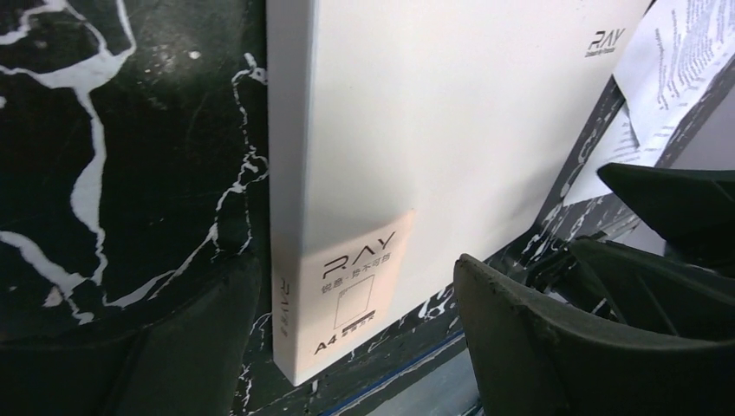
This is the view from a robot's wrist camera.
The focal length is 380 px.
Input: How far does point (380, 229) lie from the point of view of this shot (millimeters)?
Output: 157 mm
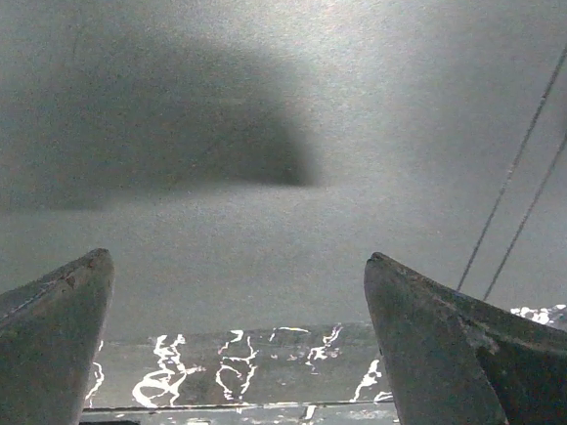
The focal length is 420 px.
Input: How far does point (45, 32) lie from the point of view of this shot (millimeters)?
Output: 124 mm
